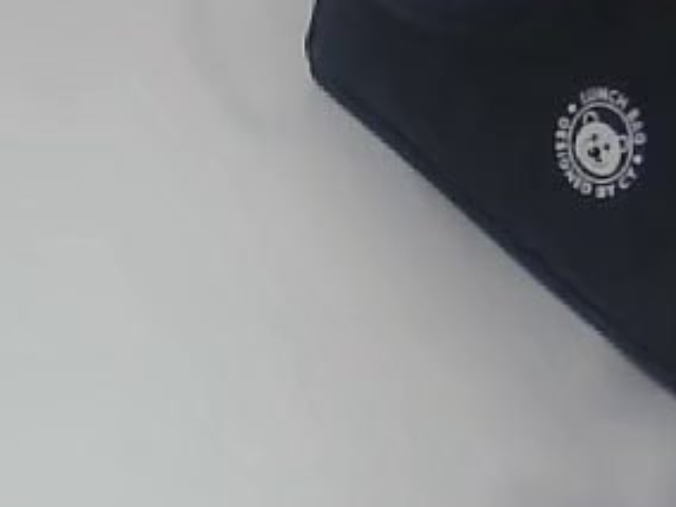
(1) How wide must the gripper open to fit around the small white emblem at x=603, y=134 (inches)?
Solution: 1.1 inches
(2) From the camera, how far is the small white emblem at x=603, y=134 (inches)?
Solution: 13.2 inches
